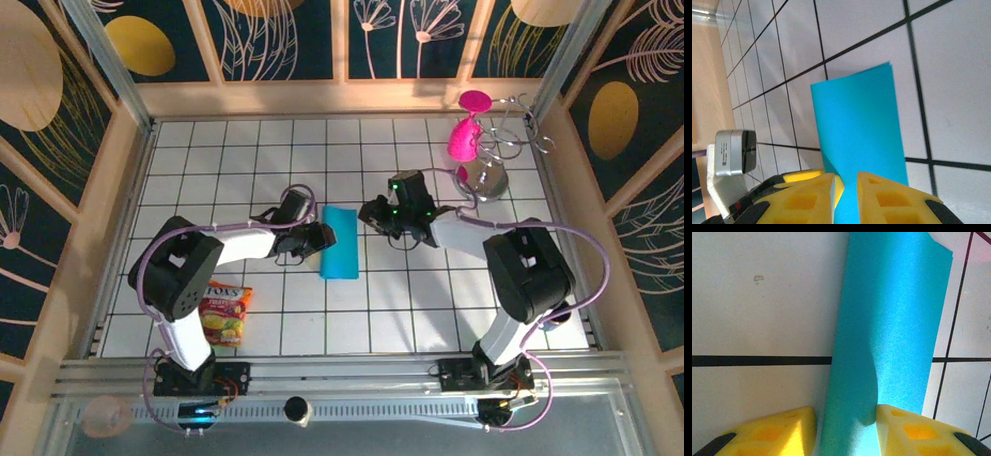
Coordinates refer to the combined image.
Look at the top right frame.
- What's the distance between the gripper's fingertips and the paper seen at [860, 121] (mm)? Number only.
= 82
